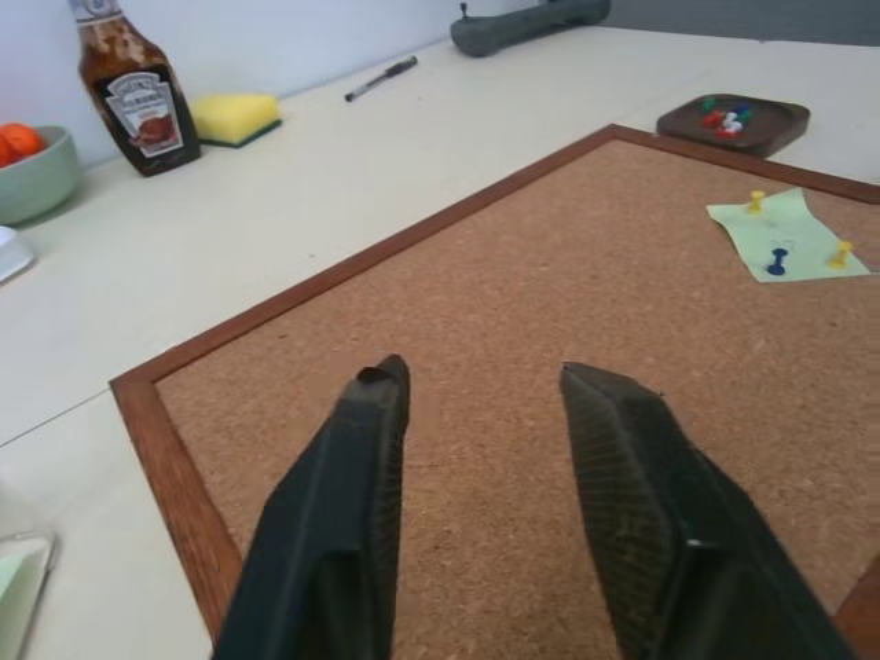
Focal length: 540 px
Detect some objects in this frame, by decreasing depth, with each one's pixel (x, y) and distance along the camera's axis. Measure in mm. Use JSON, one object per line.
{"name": "dark gray plastic object", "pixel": [481, 36], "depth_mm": 663}
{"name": "yellow sponge", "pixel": [234, 121], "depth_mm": 536}
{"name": "brown sauce bottle", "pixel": [132, 85], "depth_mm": 472}
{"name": "orange fruit", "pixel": [24, 139], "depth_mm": 470}
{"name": "green bowl", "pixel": [39, 183], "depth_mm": 446}
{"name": "red push pin", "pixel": [712, 120], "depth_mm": 402}
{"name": "brown tray", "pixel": [774, 125], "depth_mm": 386}
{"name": "cork board", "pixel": [608, 253], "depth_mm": 298}
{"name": "green sticky note", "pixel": [785, 220], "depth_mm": 295}
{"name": "blue push pin", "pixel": [776, 268], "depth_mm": 263}
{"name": "yellow push pin", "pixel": [839, 260], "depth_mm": 260}

